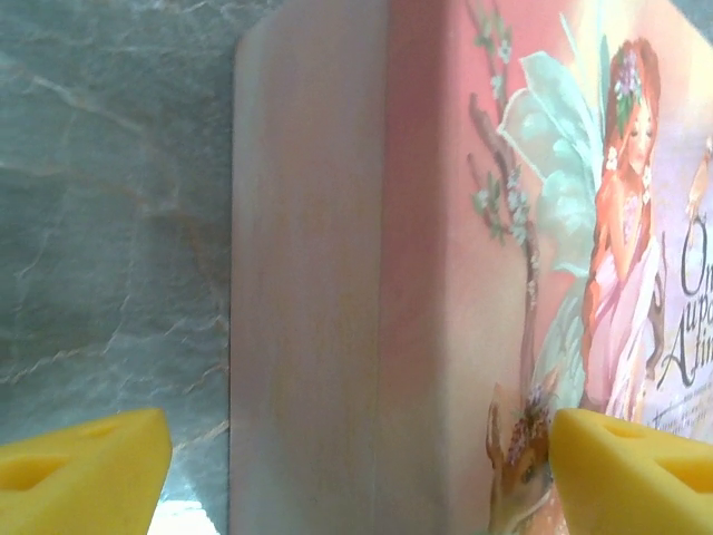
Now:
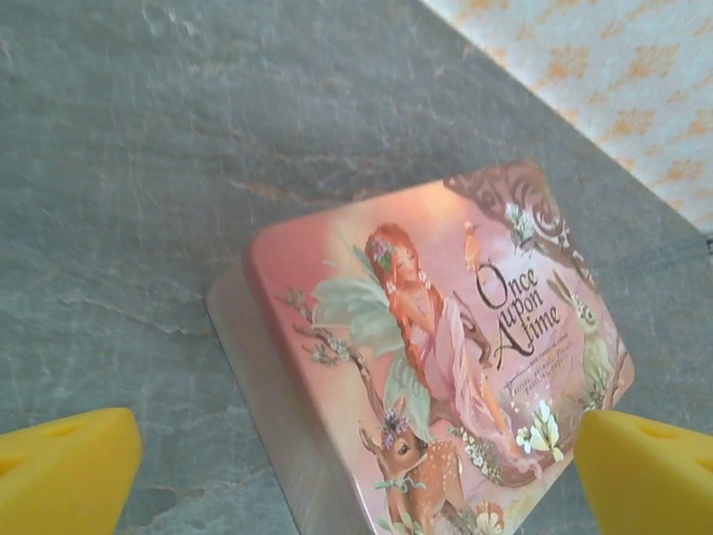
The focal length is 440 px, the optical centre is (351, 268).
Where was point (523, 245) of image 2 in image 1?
out of view
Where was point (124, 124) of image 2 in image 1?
out of view
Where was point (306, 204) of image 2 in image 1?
out of view
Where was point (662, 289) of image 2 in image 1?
out of view
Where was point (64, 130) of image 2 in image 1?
out of view
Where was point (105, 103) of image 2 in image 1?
out of view
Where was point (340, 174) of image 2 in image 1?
out of view
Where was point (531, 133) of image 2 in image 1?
out of view
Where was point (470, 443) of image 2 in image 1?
hidden
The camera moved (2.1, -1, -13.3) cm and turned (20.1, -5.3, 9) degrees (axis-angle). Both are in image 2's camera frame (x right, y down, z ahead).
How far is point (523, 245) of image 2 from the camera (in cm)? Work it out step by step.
In image 1: out of view, so can't triangulate
Estimated depth ≈ 28.4 cm
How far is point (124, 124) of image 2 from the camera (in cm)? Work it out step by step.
In image 1: out of view, so can't triangulate
Estimated depth ≈ 25.4 cm
